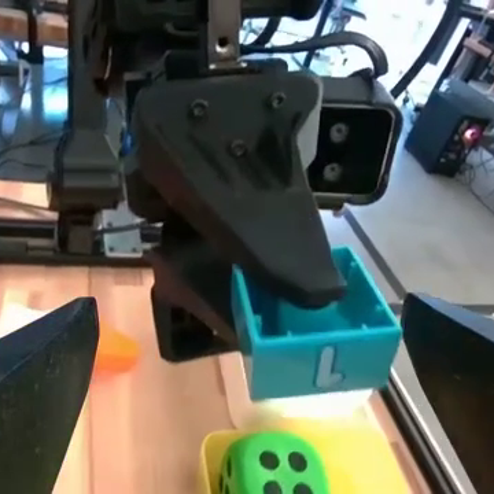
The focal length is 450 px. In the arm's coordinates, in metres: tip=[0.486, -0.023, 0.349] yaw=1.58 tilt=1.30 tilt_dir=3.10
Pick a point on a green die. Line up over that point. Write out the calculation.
Green die: pixel (271, 465)
Spot straight below the gripper: (260, 320)
Gap right in the image ≈ 0.086 m
Gap up in the image ≈ 0.110 m (as if seen from straight overhead; perspective puts the point's pixel below the landing spot)
Image right, in the arm's axes = (cos(yaw), sin(yaw)) = (cos(1.58), sin(1.58)) = (-0.009, 1.000)
Image up, in the arm's axes = (-sin(yaw), cos(yaw)) = (-1.000, -0.009)
Move = gap right · image right + gap up · image up = 0.086 · (-0.009, 1.000) + 0.110 · (-1.000, -0.009) = (-0.111, 0.085) m
Target = tip + move = (0.486, -0.023) + (-0.111, 0.085) = (0.375, 0.062) m
Distance to move = √((-0.111)² + 0.085²) = 0.140 m
Already lined up (within 0.02 m)? 0.140 ≥ 0.02, so no
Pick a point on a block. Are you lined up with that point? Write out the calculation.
Block: pixel (310, 336)
Spot straight below the gripper: (260, 320)
Gap right in the image ≈ 0.007 m
Gap up in the image ≈ -0.013 m
Image right, in the arm's axes = (cos(yaw), sin(yaw)) = (cos(1.58), sin(1.58)) = (-0.009, 1.000)
Image up, in the arm's axes = (-sin(yaw), cos(yaw)) = (-1.000, -0.009)
Move = gap right · image right + gap up · image up = 0.007 · (-0.009, 1.000) + (-0.013) · (-1.000, -0.009) = (0.013, 0.007) m
Target = tip + move = (0.486, -0.023) + (0.013, 0.007) = (0.499, -0.016) m
Distance to move = √(0.013² + 0.007²) = 0.015 m
Lined up (within 0.02 m)? 0.015 < 0.02, so yes
